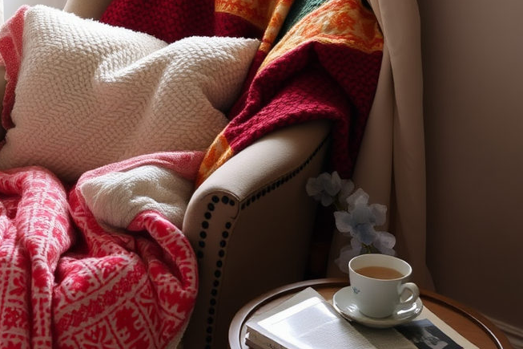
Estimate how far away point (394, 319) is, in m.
1.77
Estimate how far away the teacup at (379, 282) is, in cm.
176.6
